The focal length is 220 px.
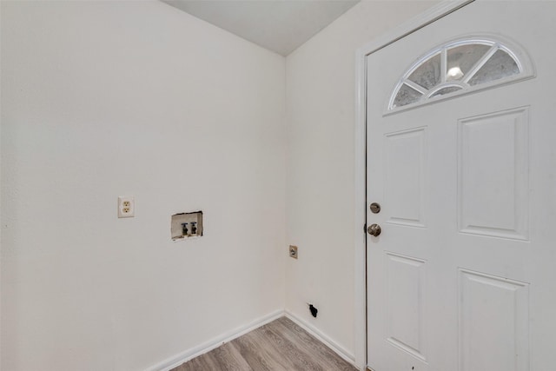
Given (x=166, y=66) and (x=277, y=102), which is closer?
(x=166, y=66)

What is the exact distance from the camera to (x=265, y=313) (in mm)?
1896

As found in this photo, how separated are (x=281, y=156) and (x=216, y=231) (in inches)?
33.0

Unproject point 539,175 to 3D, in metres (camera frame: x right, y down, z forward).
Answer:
(0.97, -0.04, 0.83)

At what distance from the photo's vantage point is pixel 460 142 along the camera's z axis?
1.01 meters

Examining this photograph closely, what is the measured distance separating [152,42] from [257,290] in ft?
6.26

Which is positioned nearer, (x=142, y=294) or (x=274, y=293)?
(x=142, y=294)

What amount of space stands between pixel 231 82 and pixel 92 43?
817mm

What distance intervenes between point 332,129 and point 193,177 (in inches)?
40.4

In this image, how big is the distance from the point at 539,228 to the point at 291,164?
4.78ft

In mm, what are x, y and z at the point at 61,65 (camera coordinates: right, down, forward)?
(-1085, -600, 1124)

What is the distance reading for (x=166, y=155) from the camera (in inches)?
56.0

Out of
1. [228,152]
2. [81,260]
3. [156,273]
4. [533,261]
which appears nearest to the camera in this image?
[533,261]

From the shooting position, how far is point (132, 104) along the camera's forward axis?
1.31m

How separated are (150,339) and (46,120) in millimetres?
1334

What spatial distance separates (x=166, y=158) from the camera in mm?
1423

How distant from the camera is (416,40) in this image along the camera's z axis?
3.79 ft

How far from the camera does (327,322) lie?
5.33 feet

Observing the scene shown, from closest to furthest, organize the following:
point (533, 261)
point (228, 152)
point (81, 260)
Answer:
point (533, 261), point (81, 260), point (228, 152)

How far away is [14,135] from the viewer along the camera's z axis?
3.38 ft

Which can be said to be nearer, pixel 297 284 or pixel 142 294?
pixel 142 294

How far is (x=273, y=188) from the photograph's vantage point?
1958 mm

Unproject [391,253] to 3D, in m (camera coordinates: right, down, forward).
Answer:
(0.64, 0.38, 1.26)
